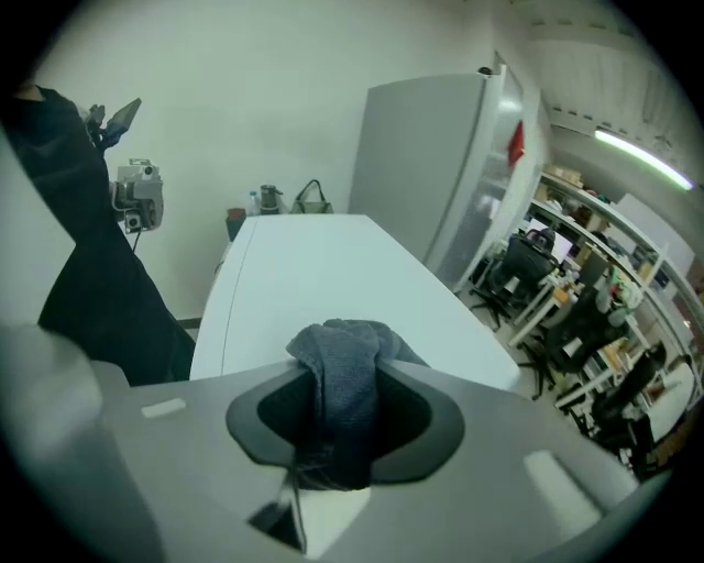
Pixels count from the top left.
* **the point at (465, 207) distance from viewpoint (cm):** 38.6
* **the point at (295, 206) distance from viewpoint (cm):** 75.3
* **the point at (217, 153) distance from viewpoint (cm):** 52.9
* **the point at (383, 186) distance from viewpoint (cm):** 62.7
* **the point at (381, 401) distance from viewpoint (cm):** 8.8
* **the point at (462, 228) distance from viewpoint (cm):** 45.5
